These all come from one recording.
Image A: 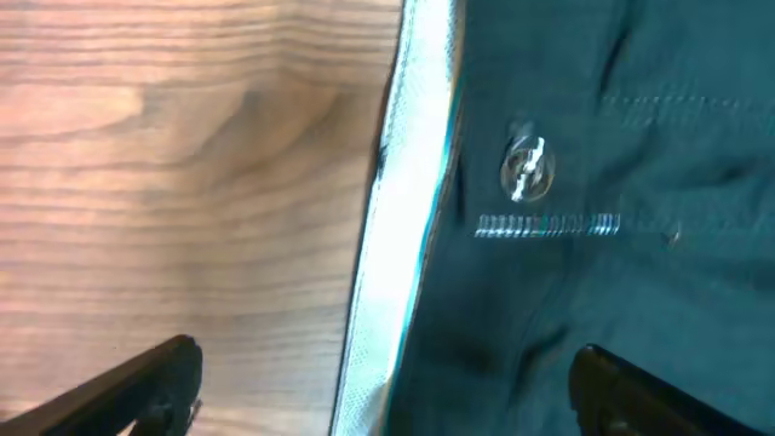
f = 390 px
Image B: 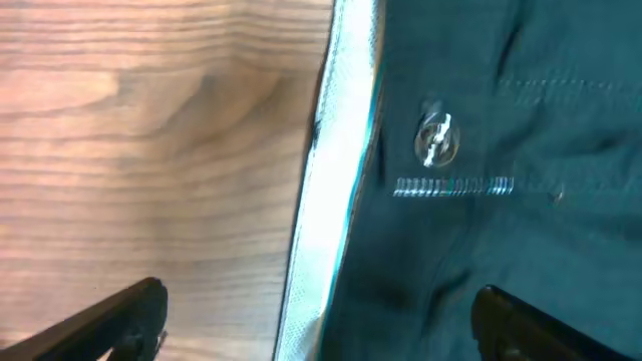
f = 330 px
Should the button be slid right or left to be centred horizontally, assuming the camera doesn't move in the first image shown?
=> Left
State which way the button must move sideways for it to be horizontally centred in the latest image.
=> Left
